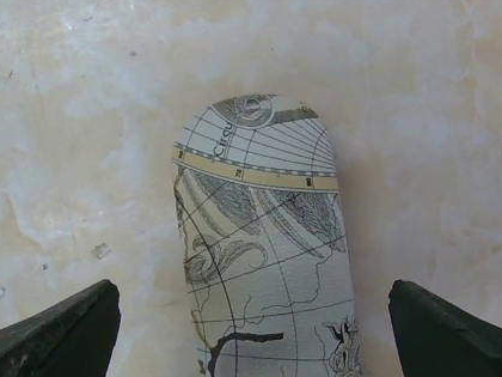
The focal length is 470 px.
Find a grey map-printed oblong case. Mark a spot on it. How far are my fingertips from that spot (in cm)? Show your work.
Where the fingertips would meet: pixel (257, 292), depth ≈ 14.9 cm
Grey map-printed oblong case: pixel (267, 273), depth ≈ 16.0 cm
Forward = object depth - fingertip depth = 16.0 - 14.9 = 1.1 cm
Right of the fingertips ≈ 0.3 cm
Down from the fingertips ≈ -0.5 cm
Total distance = √(forward² + right² + down²) = √(1.1² + 0.3² + (-0.5)²) = 1.2 cm
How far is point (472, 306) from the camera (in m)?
0.202
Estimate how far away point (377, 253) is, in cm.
20.0
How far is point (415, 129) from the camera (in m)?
0.198
